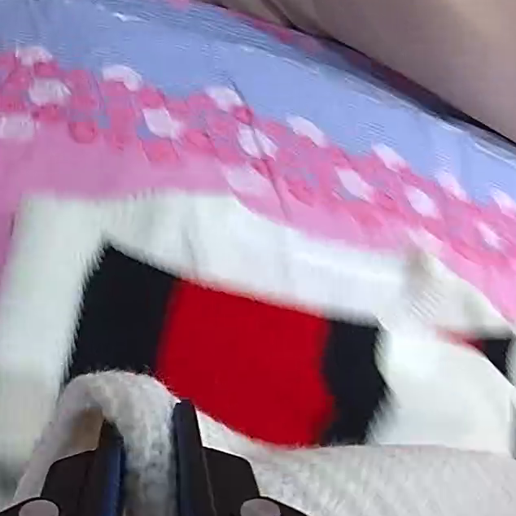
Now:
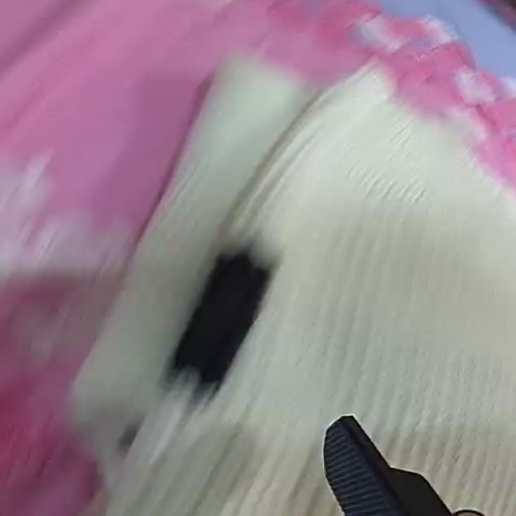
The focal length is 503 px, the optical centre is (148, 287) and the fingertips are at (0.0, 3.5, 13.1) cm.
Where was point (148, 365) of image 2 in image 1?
[7, 429]
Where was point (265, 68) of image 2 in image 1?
[60, 193]
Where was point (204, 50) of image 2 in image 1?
[16, 185]
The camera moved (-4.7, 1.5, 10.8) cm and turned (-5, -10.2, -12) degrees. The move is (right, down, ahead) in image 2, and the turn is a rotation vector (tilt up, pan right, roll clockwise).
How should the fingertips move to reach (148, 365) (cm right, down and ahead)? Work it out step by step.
In image 1: (7, 429)
Lens distortion: too large to triangulate
Depth by eye ≈ 18.2 cm
Right of the camera = (x - centre x) · depth / focal length = (148 - 148) · 18.2 / 503 = 0.0 cm
Down from the camera = (y - centre y) · depth / focal length = (365 - 287) · 18.2 / 503 = 2.8 cm
Offset = (right, down, depth) - fingertips = (0.0, 2.8, 18.2) - (0.0, 3.5, 13.1) = (0.0, -0.7, 5.1) cm
Between the fingers? no
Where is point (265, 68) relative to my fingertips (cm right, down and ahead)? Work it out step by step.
In image 1: (60, 193)
Lens distortion: too large to triangulate
Depth by eye ≈ 26.0 cm
Right of the camera ≈ 6.6 cm
Down from the camera ≈ -12.4 cm
Offset = (right, down, depth) - fingertips = (6.6, -12.4, 26.0) - (0.0, 3.5, 13.1) = (6.6, -15.9, 12.9) cm
Between the fingers? no
